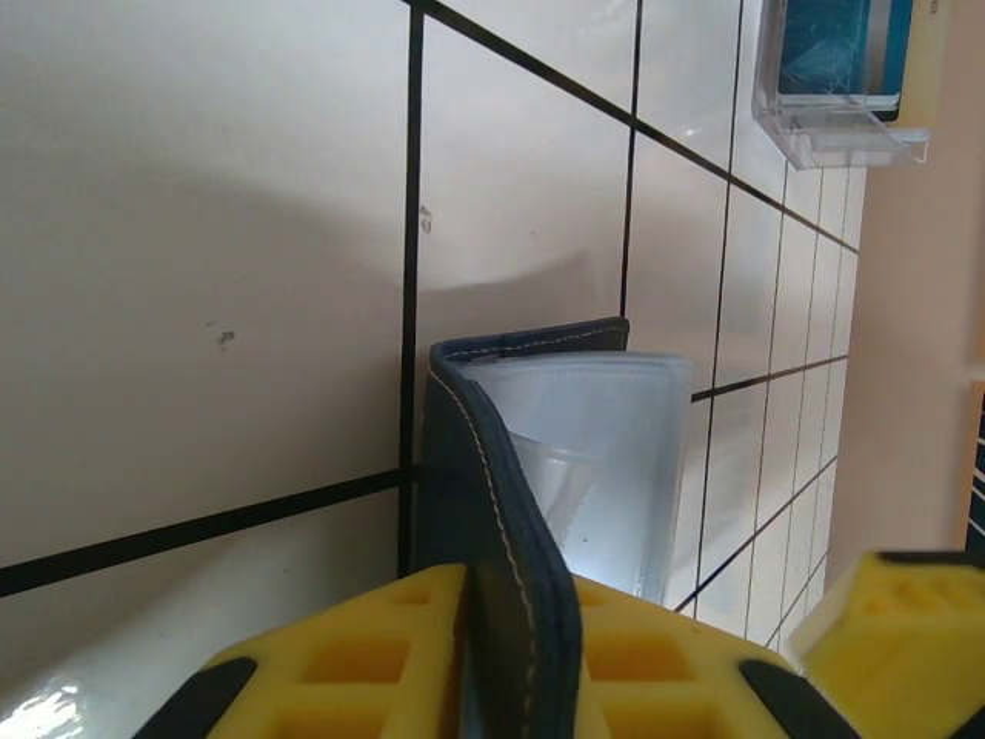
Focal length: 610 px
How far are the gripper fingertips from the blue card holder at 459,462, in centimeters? approximately 2.2 centimetres
